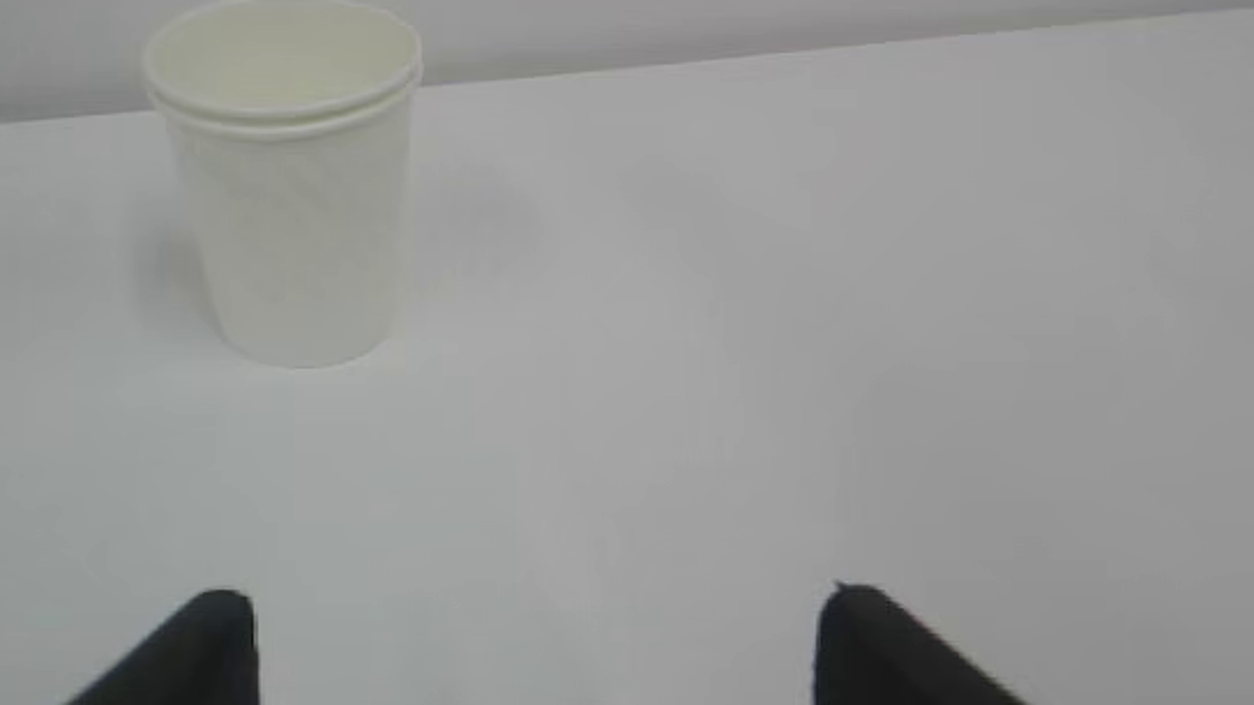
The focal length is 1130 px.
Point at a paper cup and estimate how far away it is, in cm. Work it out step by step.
Pixel: (289, 171)
Endpoints: (181, 171), (404, 191)
Span in pixels = √((404 − 181)² + (191 − 171)²) = 224 px
Real span ≈ 5.8 cm
Depth = focal length × real span ÷ span in pixels = 1130 × 5.8 ÷ 224 = 29.3 cm
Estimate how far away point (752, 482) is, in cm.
30.9
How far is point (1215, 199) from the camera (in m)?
0.447
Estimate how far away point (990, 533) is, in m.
0.299
